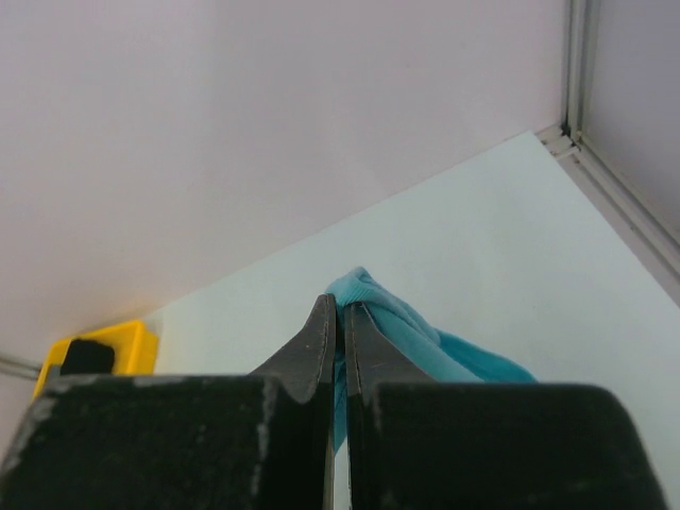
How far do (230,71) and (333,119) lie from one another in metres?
0.16

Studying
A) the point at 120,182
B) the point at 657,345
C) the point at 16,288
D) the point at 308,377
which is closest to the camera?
the point at 308,377

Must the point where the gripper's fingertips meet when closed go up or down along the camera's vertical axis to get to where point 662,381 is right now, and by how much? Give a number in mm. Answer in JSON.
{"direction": "down", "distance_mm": 124}

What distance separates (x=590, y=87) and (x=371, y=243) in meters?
0.41

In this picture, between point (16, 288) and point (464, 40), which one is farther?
point (16, 288)

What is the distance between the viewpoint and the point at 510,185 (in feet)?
2.20

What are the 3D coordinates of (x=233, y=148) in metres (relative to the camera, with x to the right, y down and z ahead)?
(-0.159, -0.157, 0.591)

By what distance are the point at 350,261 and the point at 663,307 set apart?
1.450 feet

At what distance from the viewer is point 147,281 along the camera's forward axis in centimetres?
77.7

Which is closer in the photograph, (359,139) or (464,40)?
(464,40)

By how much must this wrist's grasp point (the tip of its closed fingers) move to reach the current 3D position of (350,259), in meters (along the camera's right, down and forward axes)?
(0.010, -0.014, 0.574)

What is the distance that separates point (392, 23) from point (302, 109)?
157 millimetres

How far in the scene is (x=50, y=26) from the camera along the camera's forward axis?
0.42 meters

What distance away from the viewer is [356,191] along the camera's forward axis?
0.72m

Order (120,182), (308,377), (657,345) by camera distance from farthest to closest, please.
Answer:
(120,182) > (657,345) > (308,377)

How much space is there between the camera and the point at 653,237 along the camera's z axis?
1.856 ft

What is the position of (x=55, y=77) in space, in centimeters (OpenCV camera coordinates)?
(-32.4, -20.3, 46.0)

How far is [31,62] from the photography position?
44.4cm

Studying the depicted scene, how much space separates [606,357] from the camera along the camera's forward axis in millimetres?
500

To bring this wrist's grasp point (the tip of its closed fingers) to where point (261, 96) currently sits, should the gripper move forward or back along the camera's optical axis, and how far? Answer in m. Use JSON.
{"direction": "forward", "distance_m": 0.390}

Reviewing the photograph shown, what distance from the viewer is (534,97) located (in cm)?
65.4

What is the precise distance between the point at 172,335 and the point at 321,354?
798 millimetres

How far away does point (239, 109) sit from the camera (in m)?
0.55

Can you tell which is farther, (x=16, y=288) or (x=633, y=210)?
(x=16, y=288)

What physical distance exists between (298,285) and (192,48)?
406 millimetres

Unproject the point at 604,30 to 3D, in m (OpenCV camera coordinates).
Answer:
(0.336, -0.295, 0.532)

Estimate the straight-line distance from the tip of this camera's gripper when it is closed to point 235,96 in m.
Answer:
0.46
